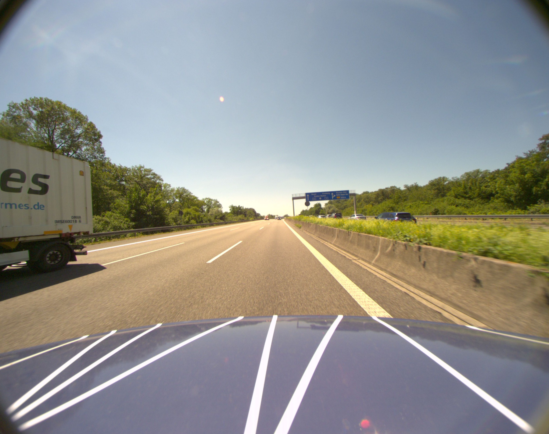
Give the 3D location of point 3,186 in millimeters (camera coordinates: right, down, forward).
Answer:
(-7082, -851, 5018)

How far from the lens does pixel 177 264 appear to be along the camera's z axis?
282 inches

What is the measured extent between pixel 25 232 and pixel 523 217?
31.8 metres

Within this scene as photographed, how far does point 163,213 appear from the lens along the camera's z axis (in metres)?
28.4

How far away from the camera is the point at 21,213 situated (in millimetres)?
5392

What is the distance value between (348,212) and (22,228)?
74981 mm

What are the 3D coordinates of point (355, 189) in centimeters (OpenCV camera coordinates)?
(2475, -908, 5981)

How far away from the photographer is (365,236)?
6.86m

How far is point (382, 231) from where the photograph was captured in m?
6.40

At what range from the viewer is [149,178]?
2424 inches

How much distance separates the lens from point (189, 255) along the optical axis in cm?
884

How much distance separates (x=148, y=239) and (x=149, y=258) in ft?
32.9

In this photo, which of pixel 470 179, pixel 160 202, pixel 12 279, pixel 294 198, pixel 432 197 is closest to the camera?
pixel 12 279

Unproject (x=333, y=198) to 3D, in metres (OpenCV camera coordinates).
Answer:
(17.93, -6.31, 59.82)

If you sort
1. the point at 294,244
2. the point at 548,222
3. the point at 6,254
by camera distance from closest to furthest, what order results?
the point at 6,254
the point at 294,244
the point at 548,222

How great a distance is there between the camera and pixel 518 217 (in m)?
17.8

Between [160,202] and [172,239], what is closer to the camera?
[172,239]

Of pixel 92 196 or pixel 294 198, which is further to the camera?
pixel 294 198

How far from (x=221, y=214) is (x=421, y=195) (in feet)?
170

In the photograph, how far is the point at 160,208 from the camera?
2751cm

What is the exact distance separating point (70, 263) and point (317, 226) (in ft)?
41.8

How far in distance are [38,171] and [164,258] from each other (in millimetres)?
4637
